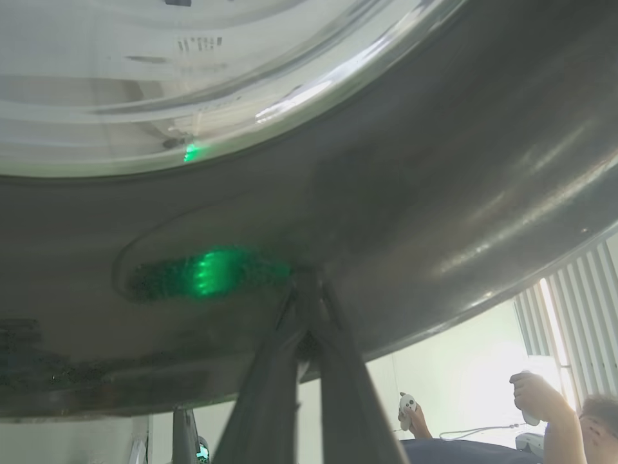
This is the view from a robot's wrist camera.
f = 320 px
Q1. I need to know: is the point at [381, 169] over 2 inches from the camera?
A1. yes

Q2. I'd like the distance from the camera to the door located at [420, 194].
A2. 10.6 centimetres

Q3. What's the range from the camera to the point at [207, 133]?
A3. 12.1 centimetres

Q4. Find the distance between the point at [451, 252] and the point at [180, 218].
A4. 9.5 centimetres

